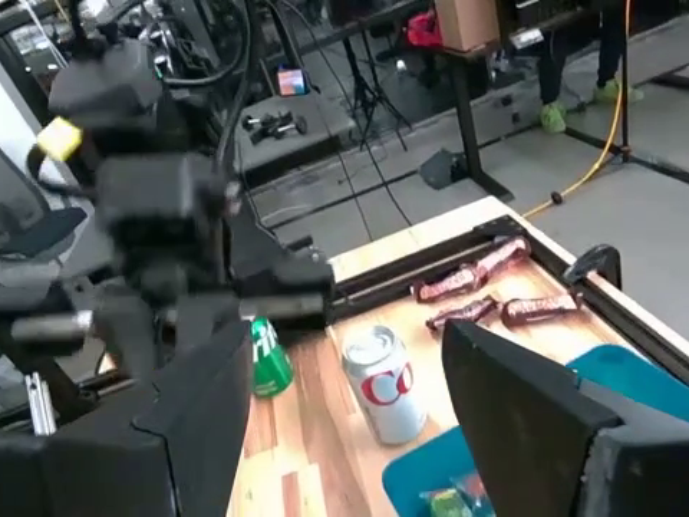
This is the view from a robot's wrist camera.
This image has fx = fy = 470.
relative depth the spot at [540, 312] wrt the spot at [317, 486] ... 9.1 centimeters
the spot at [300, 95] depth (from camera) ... 134.0 centimeters
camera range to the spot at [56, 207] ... 314.1 centimeters
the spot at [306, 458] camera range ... 51.8 centimeters
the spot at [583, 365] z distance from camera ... 44.7 centimeters
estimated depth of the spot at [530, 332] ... 57.6 centimeters
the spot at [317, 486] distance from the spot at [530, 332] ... 30.5 centimeters
